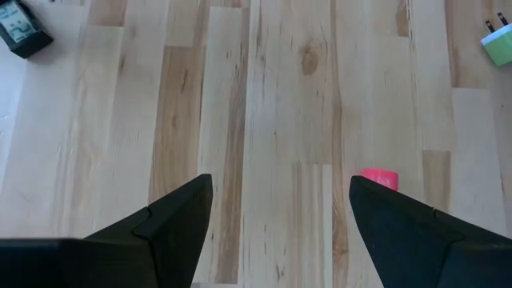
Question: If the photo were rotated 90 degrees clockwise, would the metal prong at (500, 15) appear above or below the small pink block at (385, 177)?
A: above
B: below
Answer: B

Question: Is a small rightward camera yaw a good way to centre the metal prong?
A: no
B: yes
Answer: B

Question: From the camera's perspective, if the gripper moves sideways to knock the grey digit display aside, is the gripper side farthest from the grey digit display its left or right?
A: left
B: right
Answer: B

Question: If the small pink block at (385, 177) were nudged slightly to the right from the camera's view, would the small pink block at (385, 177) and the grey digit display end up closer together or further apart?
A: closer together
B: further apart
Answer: B

